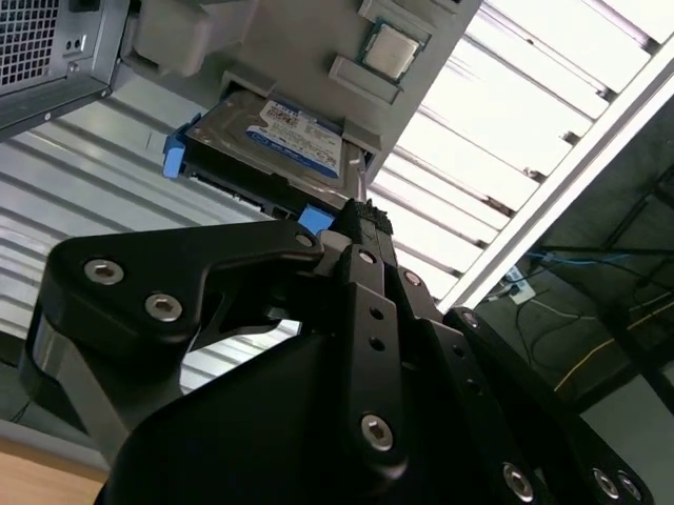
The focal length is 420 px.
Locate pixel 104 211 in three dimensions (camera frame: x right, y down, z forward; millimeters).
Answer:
(-225, -38, 405)

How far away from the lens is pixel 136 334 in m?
0.067

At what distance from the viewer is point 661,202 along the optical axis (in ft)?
3.976

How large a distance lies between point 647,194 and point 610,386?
0.835 m

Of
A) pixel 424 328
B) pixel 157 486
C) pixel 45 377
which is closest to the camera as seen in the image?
pixel 157 486

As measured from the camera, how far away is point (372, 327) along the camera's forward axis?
88 millimetres

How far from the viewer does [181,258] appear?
0.086 m

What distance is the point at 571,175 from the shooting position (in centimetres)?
36.4

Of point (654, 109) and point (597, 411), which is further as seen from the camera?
point (597, 411)

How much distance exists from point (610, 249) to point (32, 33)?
137.3 cm

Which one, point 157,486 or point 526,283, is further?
point 526,283

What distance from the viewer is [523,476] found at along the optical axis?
0.066 m

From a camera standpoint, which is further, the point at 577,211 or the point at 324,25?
the point at 577,211

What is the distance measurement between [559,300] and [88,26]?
4.932ft

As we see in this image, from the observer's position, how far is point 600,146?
350 mm

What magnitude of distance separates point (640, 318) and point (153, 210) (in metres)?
1.626

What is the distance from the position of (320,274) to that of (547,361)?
1.740 m

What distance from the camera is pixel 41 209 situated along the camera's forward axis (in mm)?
407

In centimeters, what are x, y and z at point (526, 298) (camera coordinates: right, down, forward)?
(65.3, 16.3, 142.3)

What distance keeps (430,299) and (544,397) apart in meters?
0.039

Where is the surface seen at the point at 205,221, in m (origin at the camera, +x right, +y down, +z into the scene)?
(-0.126, -0.028, 0.407)

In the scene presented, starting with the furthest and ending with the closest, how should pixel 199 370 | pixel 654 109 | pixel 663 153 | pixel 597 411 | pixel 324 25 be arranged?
pixel 597 411, pixel 663 153, pixel 199 370, pixel 654 109, pixel 324 25

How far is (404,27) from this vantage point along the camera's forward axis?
294 mm
